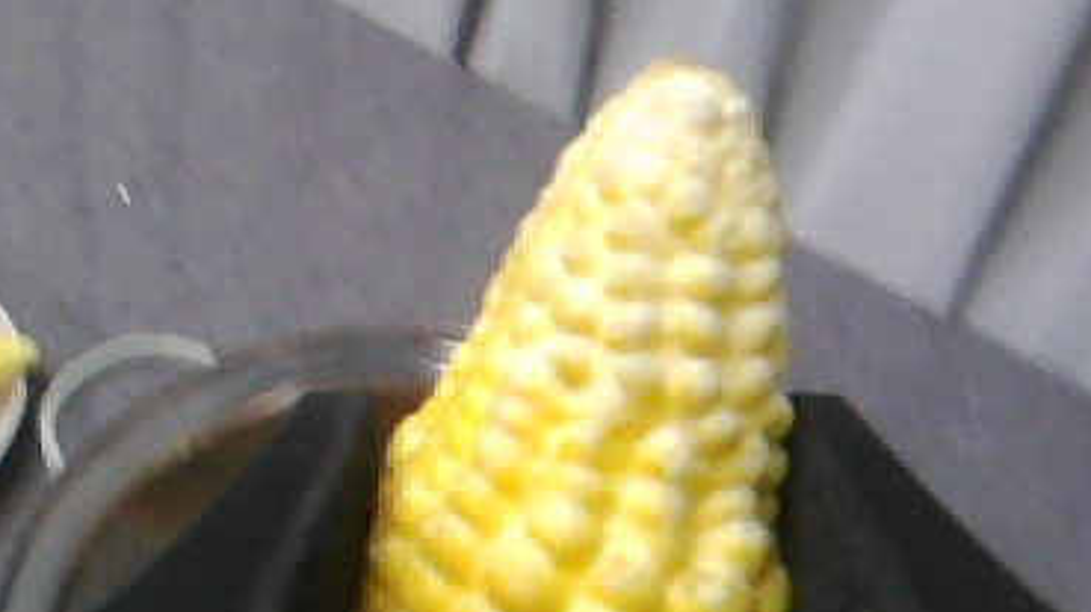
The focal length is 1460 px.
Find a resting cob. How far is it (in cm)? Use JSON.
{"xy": [575, 598], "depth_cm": 9.5}
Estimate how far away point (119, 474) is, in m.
0.49
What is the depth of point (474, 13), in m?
0.91
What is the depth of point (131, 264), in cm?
72.9
